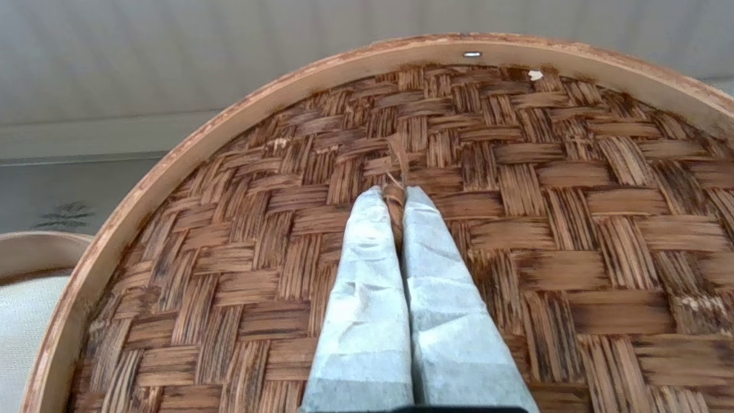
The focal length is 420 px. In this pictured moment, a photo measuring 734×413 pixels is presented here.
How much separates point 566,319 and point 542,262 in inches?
0.87

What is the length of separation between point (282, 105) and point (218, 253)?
105mm

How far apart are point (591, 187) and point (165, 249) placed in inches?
7.34

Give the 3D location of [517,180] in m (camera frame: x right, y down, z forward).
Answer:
(0.063, -0.011, 0.176)

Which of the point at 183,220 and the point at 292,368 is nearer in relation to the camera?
the point at 292,368

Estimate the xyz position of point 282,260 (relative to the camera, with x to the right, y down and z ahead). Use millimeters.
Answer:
(-35, 22, 171)

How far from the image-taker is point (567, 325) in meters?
0.13

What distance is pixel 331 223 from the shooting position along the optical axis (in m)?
0.18

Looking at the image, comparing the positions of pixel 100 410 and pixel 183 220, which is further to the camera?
pixel 183 220

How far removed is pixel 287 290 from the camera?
161mm

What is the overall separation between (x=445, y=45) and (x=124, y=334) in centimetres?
21.5

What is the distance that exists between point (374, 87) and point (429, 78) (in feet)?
0.10

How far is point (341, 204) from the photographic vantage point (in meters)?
0.18

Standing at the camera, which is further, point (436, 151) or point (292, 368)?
point (436, 151)

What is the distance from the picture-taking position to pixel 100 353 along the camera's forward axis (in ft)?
0.52

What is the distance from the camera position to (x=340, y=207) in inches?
7.24

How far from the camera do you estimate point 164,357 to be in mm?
152

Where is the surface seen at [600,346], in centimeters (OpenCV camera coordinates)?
(7.0, 4.2, 12.5)

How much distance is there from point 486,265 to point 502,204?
0.03 meters

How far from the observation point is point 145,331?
162 millimetres

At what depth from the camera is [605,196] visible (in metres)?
0.16
